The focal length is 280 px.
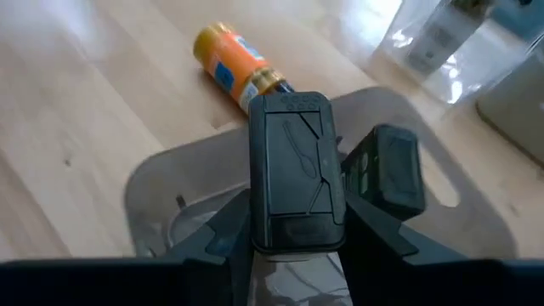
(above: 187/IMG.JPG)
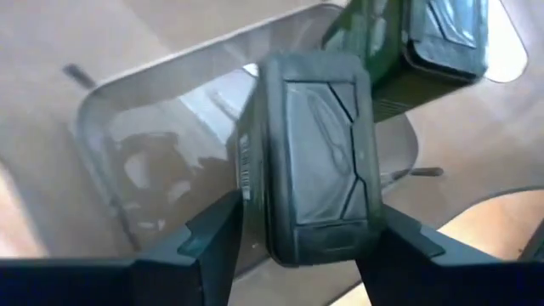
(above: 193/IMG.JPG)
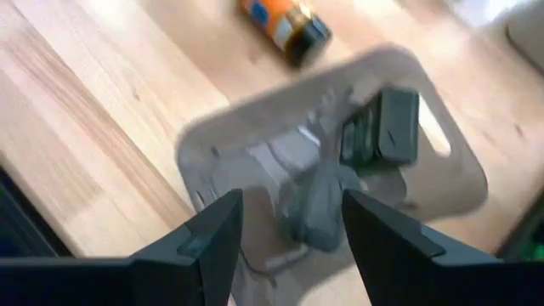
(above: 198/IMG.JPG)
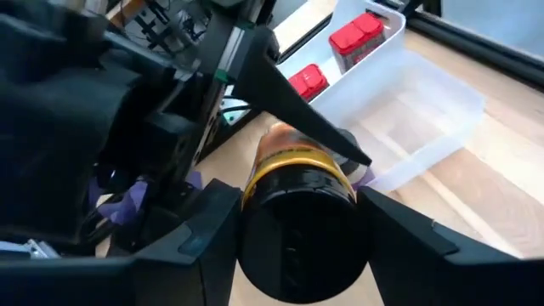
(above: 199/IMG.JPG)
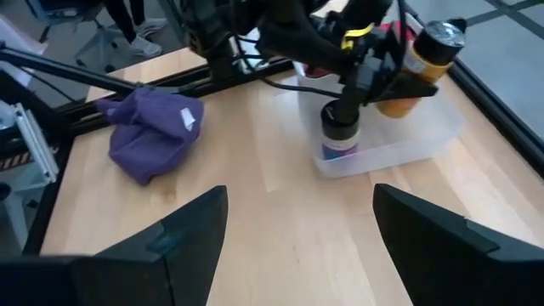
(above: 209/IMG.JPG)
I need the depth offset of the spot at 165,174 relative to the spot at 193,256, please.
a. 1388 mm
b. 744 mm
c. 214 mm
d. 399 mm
d
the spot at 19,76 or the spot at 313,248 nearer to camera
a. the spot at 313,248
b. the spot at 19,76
a
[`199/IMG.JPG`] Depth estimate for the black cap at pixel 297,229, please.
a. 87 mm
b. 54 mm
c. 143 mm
a
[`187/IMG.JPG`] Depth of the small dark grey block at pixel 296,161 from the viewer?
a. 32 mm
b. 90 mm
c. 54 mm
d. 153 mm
b
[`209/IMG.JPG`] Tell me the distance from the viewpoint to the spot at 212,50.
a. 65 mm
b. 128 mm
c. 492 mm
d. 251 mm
c
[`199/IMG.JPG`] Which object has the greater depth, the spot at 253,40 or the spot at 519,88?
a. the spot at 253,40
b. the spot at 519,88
b
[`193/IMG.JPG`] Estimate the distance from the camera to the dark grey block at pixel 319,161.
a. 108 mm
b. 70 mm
b
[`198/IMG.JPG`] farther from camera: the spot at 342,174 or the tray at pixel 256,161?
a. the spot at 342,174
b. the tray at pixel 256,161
b
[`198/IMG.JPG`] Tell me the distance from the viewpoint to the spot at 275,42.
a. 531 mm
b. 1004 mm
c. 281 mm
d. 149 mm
c
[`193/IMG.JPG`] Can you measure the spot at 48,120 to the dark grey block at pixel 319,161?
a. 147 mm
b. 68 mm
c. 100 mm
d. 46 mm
a
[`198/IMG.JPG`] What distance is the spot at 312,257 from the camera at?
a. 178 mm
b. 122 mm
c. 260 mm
c
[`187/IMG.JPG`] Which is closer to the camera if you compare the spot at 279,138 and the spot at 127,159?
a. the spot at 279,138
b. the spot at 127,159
a
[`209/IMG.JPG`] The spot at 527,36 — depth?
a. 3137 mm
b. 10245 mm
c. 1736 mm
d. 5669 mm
c
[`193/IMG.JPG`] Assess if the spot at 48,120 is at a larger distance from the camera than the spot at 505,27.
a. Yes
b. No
b
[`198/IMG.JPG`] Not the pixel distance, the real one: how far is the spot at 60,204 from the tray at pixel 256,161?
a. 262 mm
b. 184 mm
b
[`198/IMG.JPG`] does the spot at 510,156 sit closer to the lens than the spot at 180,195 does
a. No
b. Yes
a
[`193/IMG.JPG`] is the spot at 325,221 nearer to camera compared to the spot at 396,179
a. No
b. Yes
b
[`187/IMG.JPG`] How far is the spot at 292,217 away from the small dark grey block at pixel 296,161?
18 mm
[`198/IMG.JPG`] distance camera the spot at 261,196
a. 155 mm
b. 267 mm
b
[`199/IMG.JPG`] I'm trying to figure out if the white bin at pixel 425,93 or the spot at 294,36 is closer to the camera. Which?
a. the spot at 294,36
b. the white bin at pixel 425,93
b
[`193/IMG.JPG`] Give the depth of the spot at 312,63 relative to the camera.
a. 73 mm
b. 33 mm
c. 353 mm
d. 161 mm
a
